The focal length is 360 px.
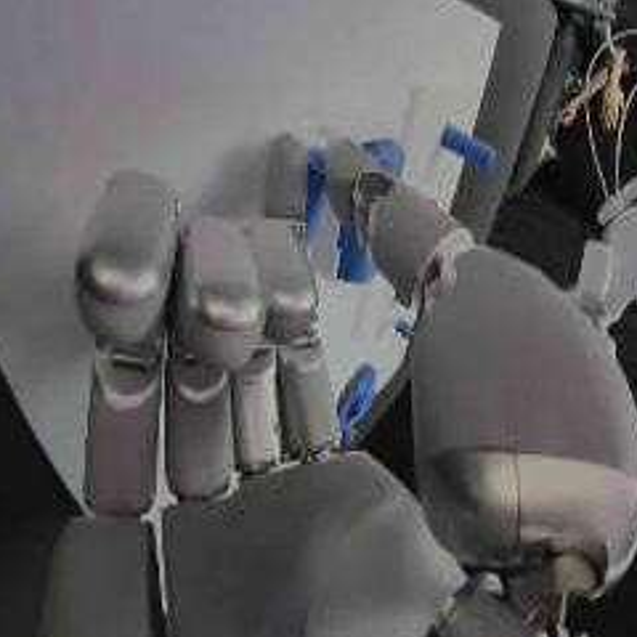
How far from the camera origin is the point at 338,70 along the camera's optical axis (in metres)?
0.147

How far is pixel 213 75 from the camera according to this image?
0.344 feet

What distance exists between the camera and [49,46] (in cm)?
6.4

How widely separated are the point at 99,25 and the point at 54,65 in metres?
0.015

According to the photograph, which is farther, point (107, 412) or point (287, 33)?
point (287, 33)

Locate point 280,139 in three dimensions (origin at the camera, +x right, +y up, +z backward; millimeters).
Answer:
(-17, 60, -141)

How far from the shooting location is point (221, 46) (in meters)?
0.101

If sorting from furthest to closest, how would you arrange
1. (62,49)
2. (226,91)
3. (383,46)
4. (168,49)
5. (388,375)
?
(388,375)
(383,46)
(226,91)
(168,49)
(62,49)

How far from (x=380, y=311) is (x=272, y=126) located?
8.91 inches

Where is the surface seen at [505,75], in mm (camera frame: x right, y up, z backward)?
(229, 233, -355)

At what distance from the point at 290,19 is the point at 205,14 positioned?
37 mm

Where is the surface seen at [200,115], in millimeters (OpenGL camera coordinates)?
(-41, 54, -109)

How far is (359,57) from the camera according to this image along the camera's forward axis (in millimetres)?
152

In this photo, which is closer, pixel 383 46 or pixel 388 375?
pixel 383 46

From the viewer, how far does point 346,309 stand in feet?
0.899

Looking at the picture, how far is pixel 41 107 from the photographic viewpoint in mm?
70

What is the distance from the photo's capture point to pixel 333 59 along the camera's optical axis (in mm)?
141

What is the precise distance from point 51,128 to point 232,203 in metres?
0.074

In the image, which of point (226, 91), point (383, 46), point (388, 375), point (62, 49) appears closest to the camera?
point (62, 49)

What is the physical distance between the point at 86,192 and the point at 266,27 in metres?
0.076

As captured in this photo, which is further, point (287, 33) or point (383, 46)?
point (383, 46)

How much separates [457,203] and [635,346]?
182.6 centimetres

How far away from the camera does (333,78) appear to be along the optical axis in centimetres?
14.7
